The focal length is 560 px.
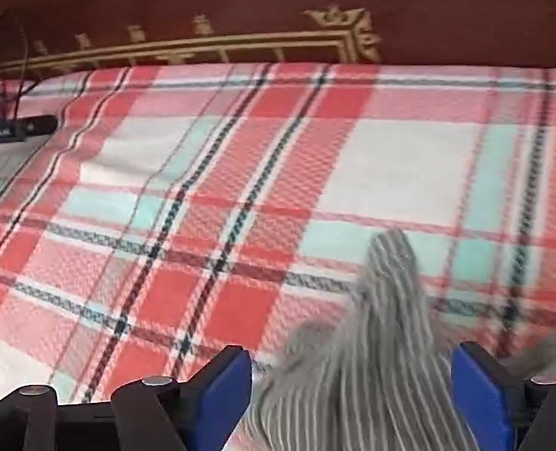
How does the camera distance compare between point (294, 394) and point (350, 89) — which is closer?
point (294, 394)

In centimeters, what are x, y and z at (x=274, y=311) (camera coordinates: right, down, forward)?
(-0.2, 4.3, 27.8)

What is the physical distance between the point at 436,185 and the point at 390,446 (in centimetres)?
14.7

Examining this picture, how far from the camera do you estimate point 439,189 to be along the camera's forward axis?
290mm

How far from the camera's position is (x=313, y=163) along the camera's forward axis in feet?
1.08

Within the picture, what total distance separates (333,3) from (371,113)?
0.08 meters

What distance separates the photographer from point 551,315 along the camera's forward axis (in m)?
0.23

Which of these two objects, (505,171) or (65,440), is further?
(505,171)

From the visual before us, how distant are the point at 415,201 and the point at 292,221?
6.8 cm

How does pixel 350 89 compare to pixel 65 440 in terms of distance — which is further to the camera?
pixel 350 89

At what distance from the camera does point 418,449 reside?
0.20 meters

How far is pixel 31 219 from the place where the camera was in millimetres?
386

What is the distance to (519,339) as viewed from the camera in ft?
0.74

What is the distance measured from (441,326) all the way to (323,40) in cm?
22.6

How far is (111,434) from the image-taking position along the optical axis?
3.45 inches

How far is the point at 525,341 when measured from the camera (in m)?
0.22

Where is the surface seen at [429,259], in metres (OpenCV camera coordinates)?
(0.074, 0.017, 0.265)
